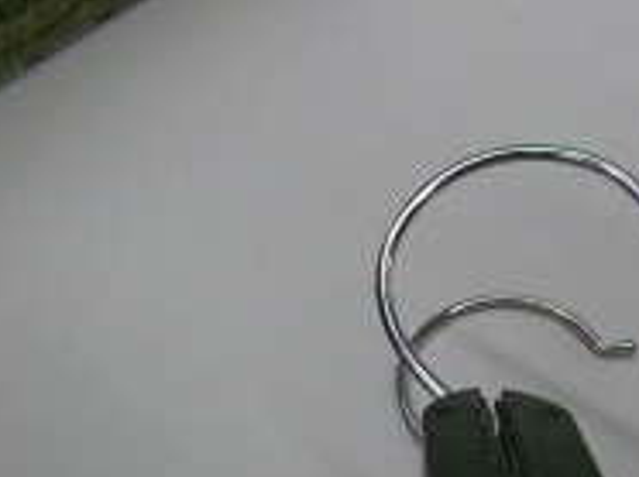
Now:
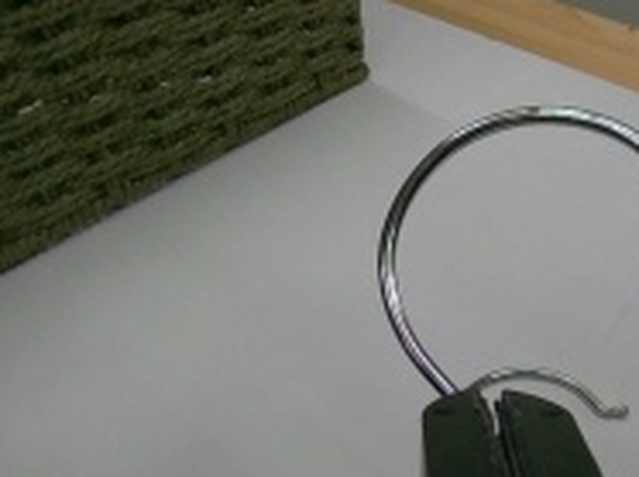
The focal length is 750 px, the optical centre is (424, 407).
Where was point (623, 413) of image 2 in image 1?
[629, 349]
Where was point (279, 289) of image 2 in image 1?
[175, 205]
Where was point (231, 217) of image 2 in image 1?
[110, 110]
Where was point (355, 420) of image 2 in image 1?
[280, 381]
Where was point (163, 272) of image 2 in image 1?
[22, 191]
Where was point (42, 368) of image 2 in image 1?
out of view
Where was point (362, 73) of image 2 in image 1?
out of view
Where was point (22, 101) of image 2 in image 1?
out of view
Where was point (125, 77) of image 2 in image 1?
out of view
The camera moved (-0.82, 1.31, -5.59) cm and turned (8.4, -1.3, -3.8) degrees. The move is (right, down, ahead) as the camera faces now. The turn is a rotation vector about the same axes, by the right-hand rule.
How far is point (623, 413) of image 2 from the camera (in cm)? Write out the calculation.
In image 1: (629, 349)
Lens distortion: small
With the camera's turn undone = (629, 349) rotated by (-8.4, 1.3, 3.8) degrees = (647, 473)
Parallax in y = 473 - 413 = 60 px
Pixels from centre = 473 - 407 = 66 px
Depth = (focal length · move down - pixels from centre · move ahead) / parallax = (750 · 1.31 - 66 · (-5.59)) / 60 = (982.5 - (-368.94)) / 60 = 1351.44 / 60 = 22.5 cm
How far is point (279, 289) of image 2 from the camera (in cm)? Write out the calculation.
In image 1: (175, 205)
Lens distortion: small
With the camera's turn undone = (175, 205) rotated by (-8.4, 1.3, 3.8) degrees = (211, 305)
Parallax in x = 211 - 279 = -68 px
Pixels from centre = 211 - 424 = -213 px
Depth = (focal length · move right - pixels from centre · move ahead) / parallax = (750 · (-0.82) - (-213) · (-5.59)) / (-68) = (-615 - 1190.67) / (-68) = -1805.67 / (-68) = 26.6 cm
